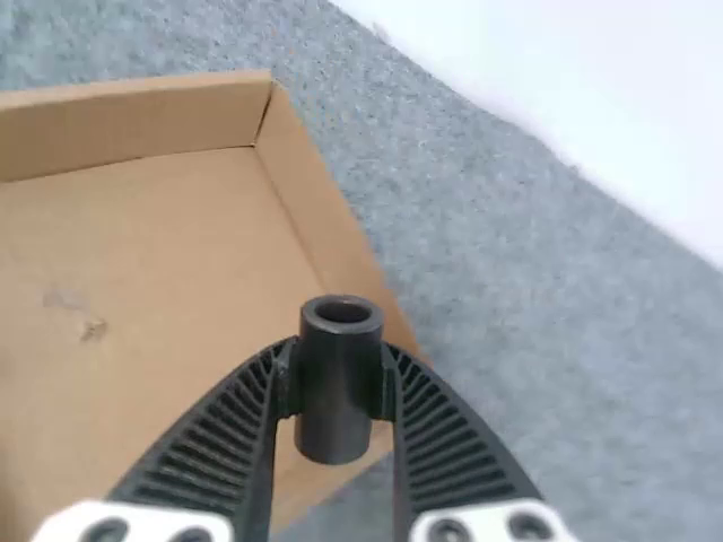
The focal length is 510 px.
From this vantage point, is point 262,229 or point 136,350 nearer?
point 136,350

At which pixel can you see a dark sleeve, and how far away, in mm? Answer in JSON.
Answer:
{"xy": [337, 385], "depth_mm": 110}

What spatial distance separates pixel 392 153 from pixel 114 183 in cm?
14.6

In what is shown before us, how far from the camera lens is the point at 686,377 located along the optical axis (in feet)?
1.033

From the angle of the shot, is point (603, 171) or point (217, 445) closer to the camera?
point (217, 445)

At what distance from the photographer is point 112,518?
0.072m

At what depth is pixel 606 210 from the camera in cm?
35.5

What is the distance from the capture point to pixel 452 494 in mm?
81

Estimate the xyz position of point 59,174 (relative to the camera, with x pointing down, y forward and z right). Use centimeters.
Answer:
(-3.9, 20.3, -12.5)

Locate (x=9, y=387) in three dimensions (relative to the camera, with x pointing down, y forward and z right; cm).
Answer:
(3.9, 16.9, -12.0)

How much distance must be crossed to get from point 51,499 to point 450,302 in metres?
0.184

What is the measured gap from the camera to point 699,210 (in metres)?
0.350

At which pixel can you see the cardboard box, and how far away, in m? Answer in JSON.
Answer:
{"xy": [137, 260], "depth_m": 0.203}

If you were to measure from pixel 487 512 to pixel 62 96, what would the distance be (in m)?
0.183

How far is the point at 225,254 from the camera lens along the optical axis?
22.0cm

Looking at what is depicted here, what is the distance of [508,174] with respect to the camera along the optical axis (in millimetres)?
327

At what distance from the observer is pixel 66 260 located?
192mm

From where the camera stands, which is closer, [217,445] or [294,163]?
[217,445]

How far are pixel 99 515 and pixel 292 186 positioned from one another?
17.8 cm
